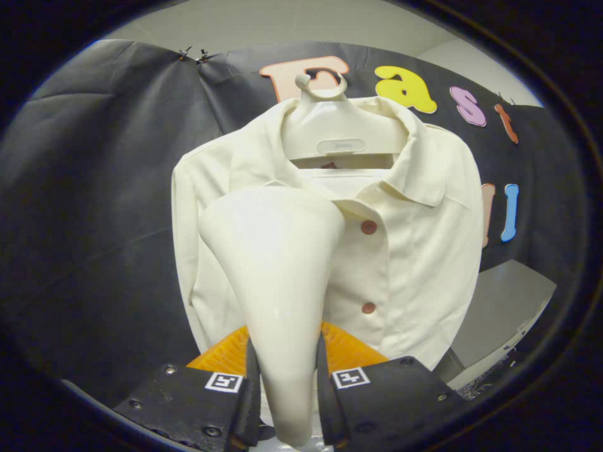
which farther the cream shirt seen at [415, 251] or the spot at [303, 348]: the cream shirt seen at [415, 251]
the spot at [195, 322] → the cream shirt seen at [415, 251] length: 28.6 centimetres
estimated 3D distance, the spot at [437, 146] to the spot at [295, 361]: 28.3 centimetres
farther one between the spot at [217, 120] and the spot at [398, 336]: the spot at [217, 120]
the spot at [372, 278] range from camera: 18.6 centimetres
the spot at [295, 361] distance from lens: 8.3 centimetres
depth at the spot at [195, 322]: 21.1 centimetres
